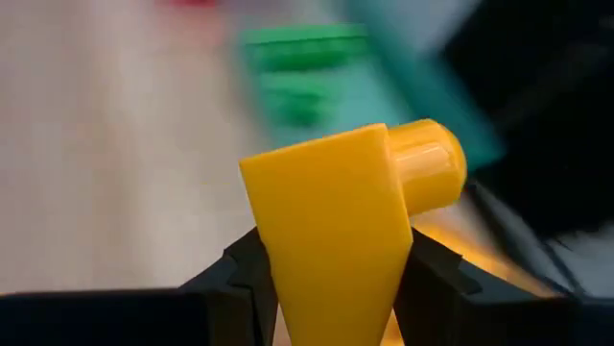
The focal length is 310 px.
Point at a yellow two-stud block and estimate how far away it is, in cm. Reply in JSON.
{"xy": [338, 186], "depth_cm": 7.7}
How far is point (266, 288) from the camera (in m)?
0.069
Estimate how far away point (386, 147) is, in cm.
7.7
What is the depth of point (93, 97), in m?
0.279
